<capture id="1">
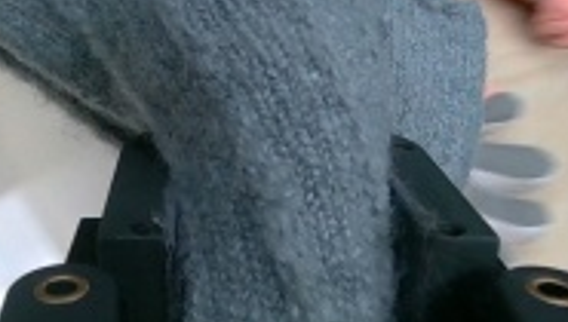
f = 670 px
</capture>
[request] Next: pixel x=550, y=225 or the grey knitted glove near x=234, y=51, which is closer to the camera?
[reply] the grey knitted glove near x=234, y=51
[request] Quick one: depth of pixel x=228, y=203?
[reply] 3.2in
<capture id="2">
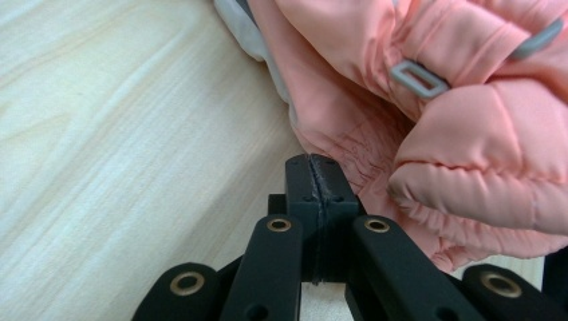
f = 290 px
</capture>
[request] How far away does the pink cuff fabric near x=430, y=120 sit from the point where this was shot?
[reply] 3.1in
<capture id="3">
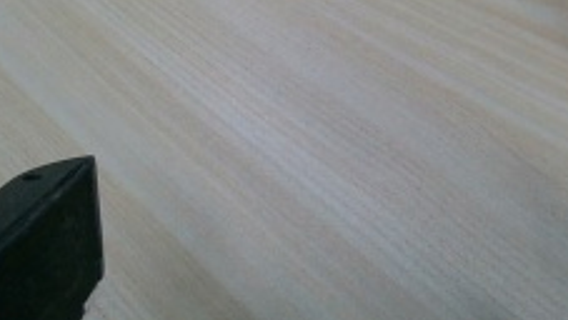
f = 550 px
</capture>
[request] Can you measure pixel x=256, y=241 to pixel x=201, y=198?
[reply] 0.7in
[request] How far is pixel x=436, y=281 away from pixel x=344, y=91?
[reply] 2.3in
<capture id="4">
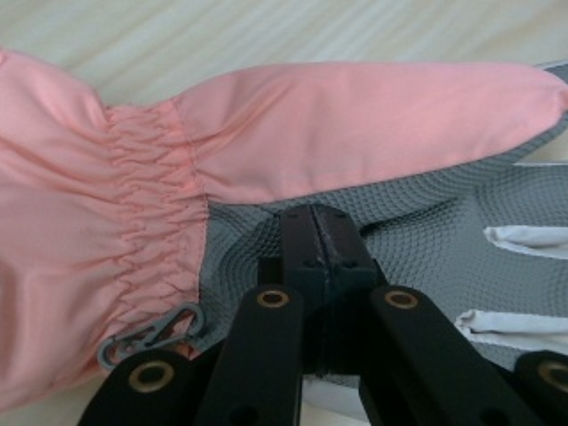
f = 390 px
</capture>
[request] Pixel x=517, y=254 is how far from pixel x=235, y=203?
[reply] 3.8in
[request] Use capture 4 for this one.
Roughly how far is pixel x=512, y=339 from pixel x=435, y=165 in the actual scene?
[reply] 2.4in
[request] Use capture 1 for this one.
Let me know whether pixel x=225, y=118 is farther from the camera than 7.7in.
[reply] no
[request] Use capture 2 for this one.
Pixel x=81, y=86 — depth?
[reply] 5.3in
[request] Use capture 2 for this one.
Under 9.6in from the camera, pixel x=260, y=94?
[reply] yes
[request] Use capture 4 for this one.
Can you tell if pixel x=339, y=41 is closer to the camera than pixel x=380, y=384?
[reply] no
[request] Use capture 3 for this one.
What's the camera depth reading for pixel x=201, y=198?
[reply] 5.6in
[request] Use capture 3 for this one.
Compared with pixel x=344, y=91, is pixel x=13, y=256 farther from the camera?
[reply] no
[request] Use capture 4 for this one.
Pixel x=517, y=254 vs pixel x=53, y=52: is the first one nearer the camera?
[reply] yes
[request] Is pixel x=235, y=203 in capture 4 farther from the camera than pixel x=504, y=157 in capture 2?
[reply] yes
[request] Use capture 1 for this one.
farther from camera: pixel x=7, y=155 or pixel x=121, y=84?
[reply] pixel x=7, y=155
